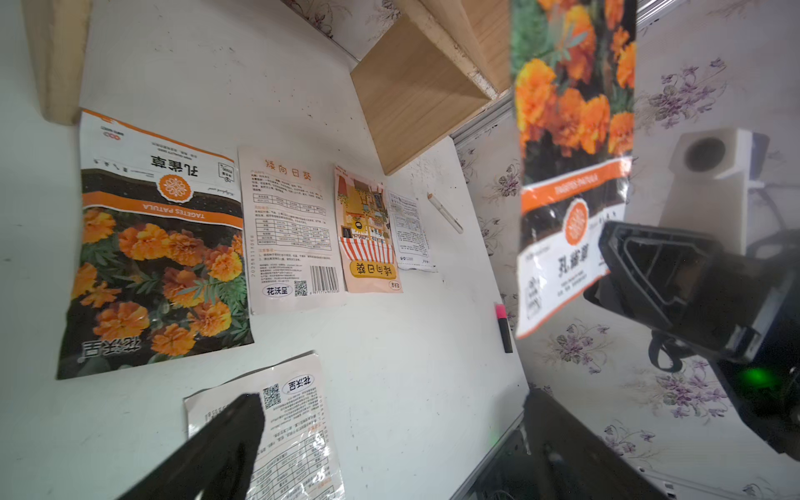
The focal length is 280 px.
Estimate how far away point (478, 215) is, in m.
0.892
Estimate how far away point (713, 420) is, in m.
0.566
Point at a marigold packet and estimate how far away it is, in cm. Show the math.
Pixel: (159, 288)
Endpoints: (154, 361), (175, 141)
Size in pixels = sqrt((175 - 154)**2 + (361 - 141)**2) = 221 px
True size ~ 17.4 cm
Distance = focal length * true size / size in pixels = 280 * 17.4 / 221 = 22.0 cm
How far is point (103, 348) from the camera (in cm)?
17.8
